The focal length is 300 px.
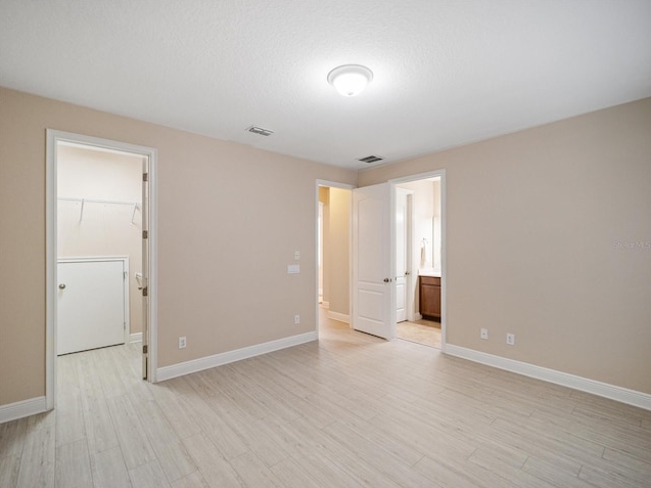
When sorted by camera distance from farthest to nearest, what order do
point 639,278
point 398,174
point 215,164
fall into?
point 398,174 → point 215,164 → point 639,278

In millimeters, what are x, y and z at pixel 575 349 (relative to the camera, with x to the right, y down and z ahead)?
(2444, 1027, 2914)

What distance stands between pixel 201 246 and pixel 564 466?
357 cm

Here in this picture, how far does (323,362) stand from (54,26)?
3.62m

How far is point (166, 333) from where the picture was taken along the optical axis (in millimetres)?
3151

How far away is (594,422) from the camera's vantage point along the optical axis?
7.72ft

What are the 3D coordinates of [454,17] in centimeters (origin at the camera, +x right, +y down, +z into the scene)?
(71, -125, 165)

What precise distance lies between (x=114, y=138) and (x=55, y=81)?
2.05ft

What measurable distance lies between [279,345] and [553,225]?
3.50 m

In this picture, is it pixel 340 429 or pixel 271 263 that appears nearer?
pixel 340 429

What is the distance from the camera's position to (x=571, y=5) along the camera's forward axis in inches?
61.9

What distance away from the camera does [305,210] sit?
4.38 metres

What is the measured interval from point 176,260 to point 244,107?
1737 mm

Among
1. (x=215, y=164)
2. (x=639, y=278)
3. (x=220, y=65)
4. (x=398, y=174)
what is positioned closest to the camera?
(x=220, y=65)

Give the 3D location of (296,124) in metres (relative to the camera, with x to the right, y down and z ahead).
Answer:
(-0.30, -1.25, 3.12)

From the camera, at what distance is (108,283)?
406 cm

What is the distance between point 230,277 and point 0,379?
201cm

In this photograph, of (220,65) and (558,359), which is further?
(558,359)

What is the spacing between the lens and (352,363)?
140 inches

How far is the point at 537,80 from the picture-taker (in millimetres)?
2271

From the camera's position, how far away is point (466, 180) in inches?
146

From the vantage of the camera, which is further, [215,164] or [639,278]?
[215,164]

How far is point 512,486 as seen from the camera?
1.73m
